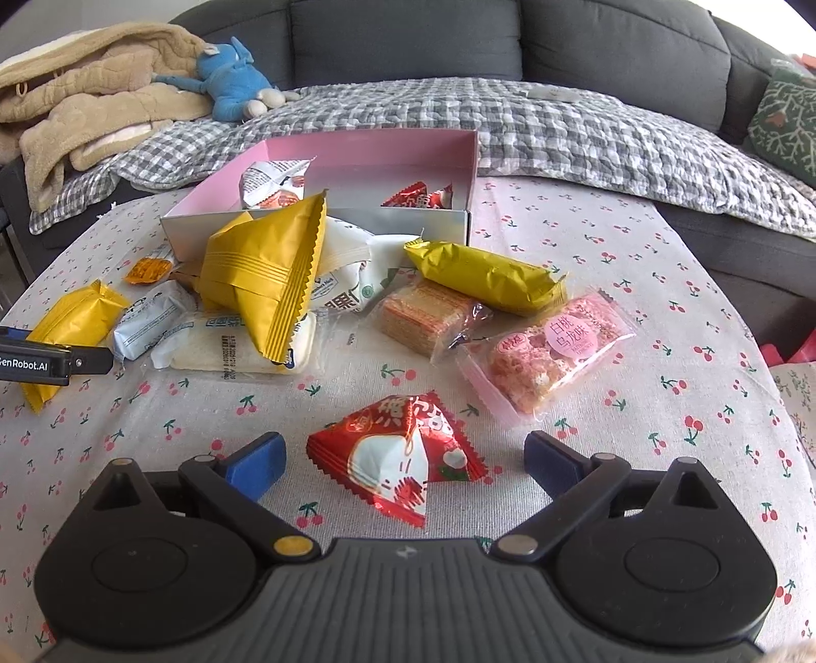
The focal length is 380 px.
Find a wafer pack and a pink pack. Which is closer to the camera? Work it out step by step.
Wafer pack: pixel (429, 316), depth ≈ 18.7 cm
Pink pack: pixel (551, 352), depth ≈ 16.2 cm
Depths: 16.2 < 18.7
Answer: pink pack
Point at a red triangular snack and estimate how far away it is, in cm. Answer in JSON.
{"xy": [396, 454], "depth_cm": 11.6}
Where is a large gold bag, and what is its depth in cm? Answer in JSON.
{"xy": [271, 276], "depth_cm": 15.2}
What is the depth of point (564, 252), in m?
0.267
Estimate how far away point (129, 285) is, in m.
0.283
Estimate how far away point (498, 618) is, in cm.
4.0
